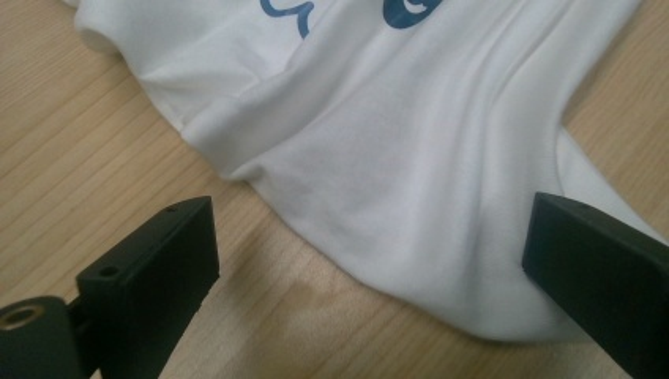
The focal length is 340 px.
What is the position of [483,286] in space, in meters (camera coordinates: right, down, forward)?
(0.038, 0.025, 0.087)

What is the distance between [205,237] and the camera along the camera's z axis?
8.4 centimetres

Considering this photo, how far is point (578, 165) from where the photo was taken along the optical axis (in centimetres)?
9.8

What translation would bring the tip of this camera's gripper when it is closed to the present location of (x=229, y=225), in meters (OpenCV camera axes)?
(-0.045, 0.004, 0.001)

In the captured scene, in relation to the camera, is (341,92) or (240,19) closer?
(341,92)

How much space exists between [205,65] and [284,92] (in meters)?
0.040

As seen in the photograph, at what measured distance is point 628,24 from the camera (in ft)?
0.418

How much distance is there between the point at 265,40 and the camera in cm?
13.4

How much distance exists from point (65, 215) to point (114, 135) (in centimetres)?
3.4

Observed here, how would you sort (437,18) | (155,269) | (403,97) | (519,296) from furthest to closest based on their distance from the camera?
(437,18) → (403,97) → (519,296) → (155,269)

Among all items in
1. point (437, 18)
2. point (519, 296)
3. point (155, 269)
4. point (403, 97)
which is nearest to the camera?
point (155, 269)

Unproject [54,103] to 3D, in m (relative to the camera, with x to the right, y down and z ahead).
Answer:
(-0.116, -0.036, 0.141)

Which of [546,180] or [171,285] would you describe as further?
[546,180]

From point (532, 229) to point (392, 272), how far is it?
3.9 centimetres

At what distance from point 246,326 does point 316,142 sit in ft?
0.192

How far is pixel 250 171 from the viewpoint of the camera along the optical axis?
0.113m

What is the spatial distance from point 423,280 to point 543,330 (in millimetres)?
32

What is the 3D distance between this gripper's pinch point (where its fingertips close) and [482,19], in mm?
83

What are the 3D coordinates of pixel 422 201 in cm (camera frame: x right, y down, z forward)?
(2.4, 0.3, 9.5)

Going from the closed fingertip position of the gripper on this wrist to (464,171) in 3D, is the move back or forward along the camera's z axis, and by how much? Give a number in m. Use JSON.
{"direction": "back", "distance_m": 0.018}

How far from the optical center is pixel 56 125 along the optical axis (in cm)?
13.6

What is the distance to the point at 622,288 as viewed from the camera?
0.063 metres

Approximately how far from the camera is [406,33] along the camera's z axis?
120 mm

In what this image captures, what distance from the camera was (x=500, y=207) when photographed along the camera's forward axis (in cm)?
9.3

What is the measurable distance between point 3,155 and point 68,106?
0.030 meters

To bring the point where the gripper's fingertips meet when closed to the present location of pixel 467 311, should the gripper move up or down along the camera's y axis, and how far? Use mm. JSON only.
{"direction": "down", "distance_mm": 27}
